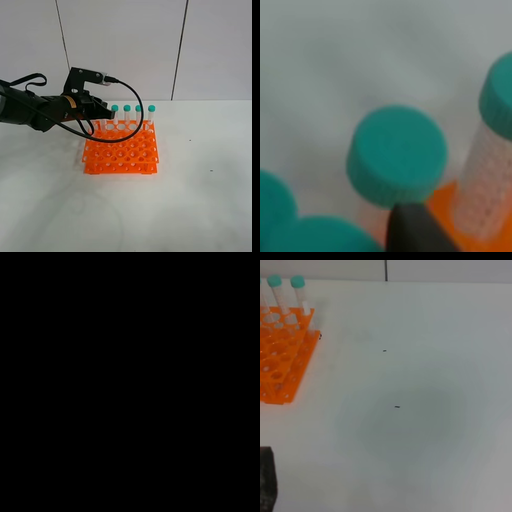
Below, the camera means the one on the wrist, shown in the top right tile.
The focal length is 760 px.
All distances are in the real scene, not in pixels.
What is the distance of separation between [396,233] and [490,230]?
11.1cm

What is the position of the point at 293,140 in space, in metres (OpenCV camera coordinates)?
(-0.036, 0.006, 0.297)

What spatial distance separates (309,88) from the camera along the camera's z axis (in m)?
0.312

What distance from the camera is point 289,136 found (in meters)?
0.298

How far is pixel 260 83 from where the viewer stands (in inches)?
12.21

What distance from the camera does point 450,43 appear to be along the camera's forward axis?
13.25 inches

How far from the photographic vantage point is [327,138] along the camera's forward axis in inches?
11.81

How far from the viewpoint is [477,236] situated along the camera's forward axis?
22.0 centimetres

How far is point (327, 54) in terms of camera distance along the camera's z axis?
0.324 m

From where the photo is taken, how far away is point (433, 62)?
32.9 cm

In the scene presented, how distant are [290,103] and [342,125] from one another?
0.90 inches

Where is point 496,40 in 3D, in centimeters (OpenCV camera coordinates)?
(4.8, -3.7, 34.0)

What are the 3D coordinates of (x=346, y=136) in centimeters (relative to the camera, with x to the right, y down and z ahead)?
(-1.6, 0.4, 30.2)

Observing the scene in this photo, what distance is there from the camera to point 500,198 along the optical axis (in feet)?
0.663

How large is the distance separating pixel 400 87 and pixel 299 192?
65 millimetres

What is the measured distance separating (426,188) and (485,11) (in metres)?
0.206
